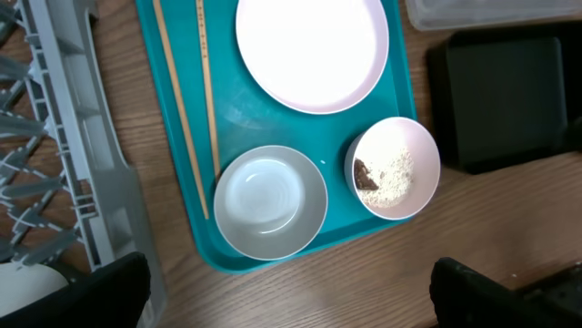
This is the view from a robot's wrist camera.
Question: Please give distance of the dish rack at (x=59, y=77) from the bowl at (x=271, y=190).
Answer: Approx. 22 centimeters.

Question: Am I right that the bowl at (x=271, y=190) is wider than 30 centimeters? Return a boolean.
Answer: False

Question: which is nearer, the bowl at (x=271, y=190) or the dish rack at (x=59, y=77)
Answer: The dish rack.

